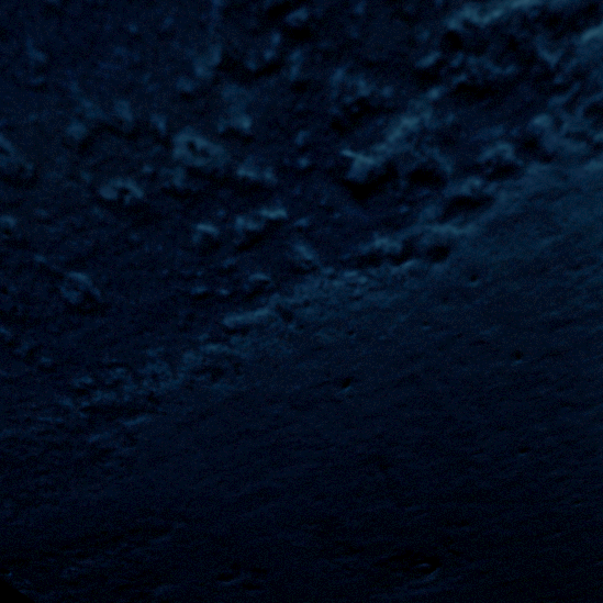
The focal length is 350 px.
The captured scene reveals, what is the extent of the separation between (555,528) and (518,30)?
642 mm

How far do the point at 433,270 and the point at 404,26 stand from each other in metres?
0.20

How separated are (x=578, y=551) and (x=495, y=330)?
1.54 feet

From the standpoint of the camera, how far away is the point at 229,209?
0.30 metres

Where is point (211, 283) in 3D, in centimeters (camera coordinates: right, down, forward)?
(-9, -2, 33)

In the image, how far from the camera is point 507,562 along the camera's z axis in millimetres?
572

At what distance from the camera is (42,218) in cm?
29

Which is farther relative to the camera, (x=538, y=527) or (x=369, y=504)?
(x=538, y=527)

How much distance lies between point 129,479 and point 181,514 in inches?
3.6

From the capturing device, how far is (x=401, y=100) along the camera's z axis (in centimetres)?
27

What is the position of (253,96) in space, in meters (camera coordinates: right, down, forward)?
(-0.04, -0.16, 0.26)

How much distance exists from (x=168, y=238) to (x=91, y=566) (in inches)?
20.5

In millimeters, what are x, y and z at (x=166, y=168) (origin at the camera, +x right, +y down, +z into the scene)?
(-110, -109, 282)

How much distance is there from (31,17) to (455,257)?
378 millimetres

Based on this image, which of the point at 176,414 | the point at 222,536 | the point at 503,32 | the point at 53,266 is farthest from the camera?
the point at 222,536

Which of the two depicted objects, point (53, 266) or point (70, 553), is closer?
point (53, 266)

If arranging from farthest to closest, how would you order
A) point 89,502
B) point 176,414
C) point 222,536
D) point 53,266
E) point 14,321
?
point 222,536 → point 89,502 → point 176,414 → point 14,321 → point 53,266

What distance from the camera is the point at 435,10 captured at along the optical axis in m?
0.24

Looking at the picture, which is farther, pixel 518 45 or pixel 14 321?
pixel 14 321

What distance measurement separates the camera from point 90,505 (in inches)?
18.3

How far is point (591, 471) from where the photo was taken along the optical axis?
48 cm

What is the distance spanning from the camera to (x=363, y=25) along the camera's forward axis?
0.24 m

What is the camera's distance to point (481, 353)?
38cm
